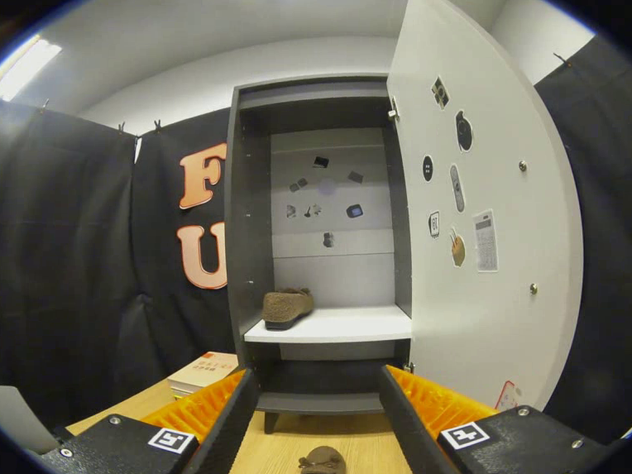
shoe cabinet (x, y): (249, 200)
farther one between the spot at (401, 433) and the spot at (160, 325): the spot at (160, 325)
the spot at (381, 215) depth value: 28.7 in
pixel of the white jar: white jar not found
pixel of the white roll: no white roll visible
